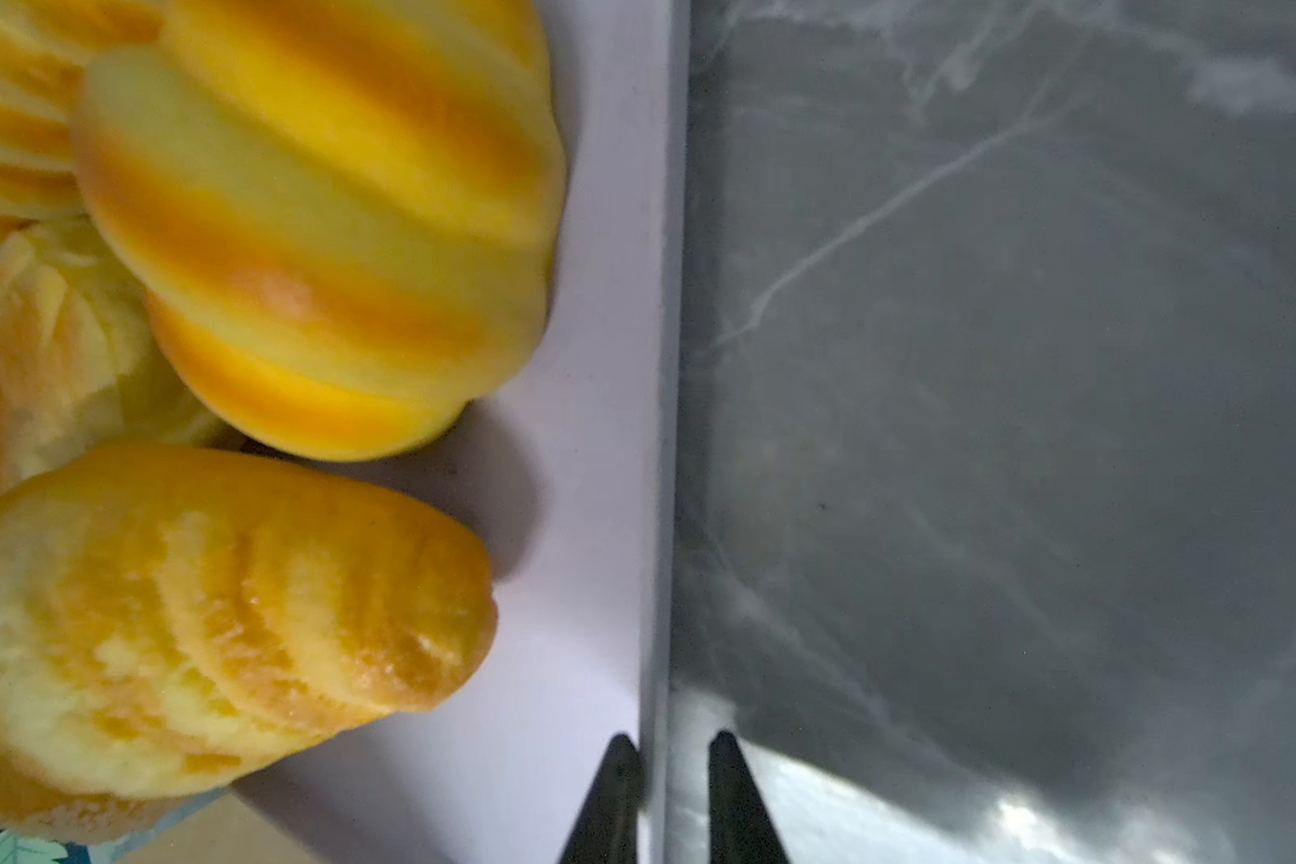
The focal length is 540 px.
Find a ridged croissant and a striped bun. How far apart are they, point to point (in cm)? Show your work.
Ridged croissant: at (200, 621), depth ≈ 8.5 cm
Striped bun: at (332, 237), depth ≈ 6.8 cm
Offset in the image plane ≈ 6.0 cm
Depth offset = 8.5 − 6.8 = 1.7 cm
Total distance = √(offset in the image plane² + depth offset²) = √(6.0² + 1.7²) = 6.2 cm
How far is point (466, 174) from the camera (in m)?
0.07
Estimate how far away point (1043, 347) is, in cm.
7.0
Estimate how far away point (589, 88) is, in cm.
8.6
